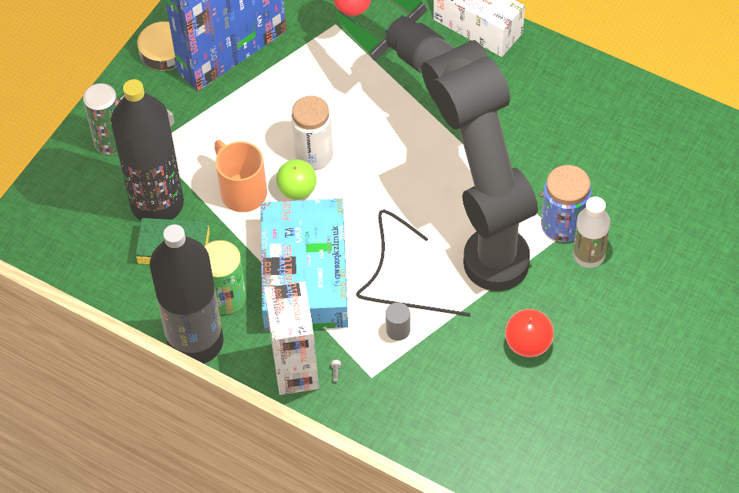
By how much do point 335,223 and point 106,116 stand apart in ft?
1.36

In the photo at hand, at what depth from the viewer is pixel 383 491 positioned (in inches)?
104.09

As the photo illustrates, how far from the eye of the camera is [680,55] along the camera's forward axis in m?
4.19

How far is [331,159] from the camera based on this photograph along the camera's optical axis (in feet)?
10.51

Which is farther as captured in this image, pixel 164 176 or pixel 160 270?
pixel 164 176

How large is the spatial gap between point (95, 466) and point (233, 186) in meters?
0.53

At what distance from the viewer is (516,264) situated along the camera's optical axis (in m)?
3.05

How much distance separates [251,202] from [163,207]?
0.14m

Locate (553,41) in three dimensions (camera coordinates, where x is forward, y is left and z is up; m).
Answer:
(3.332, -0.315, 0.351)

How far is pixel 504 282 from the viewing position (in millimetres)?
3044

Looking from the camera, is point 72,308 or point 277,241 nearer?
point 72,308

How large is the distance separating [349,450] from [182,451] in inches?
16.66

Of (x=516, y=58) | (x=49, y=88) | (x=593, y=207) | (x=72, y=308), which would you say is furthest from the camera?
(x=49, y=88)

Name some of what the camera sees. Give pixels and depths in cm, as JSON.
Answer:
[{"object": "bottle", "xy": [147, 154], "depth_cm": 298.5}]

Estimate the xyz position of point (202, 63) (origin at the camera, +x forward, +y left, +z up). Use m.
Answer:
(3.246, 0.279, 0.306)

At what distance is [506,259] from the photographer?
3033 millimetres

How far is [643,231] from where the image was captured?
3.12 metres

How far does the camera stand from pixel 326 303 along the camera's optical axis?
2.99 meters
